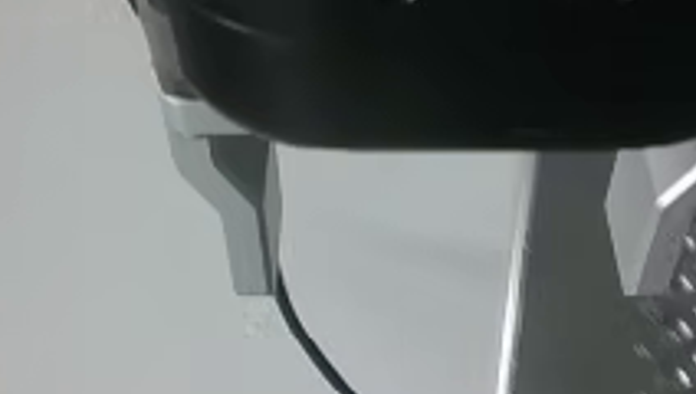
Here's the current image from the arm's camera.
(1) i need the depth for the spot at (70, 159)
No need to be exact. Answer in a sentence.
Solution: I'd estimate 436 millimetres.
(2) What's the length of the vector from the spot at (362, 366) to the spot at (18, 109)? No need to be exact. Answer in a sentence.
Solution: My estimate is 196 millimetres.
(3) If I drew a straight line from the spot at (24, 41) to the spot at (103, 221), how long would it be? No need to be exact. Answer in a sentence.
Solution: It comes to 107 millimetres.
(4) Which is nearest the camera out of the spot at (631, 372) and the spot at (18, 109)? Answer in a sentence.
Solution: The spot at (631, 372) is nearer the lens.
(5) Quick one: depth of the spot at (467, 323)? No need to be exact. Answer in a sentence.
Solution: The depth is 389 millimetres.
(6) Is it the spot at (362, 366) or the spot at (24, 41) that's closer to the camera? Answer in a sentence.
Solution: It looks like the spot at (362, 366) is nearer.
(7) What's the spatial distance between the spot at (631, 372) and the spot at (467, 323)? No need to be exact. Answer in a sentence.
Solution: That's roughly 65 millimetres.
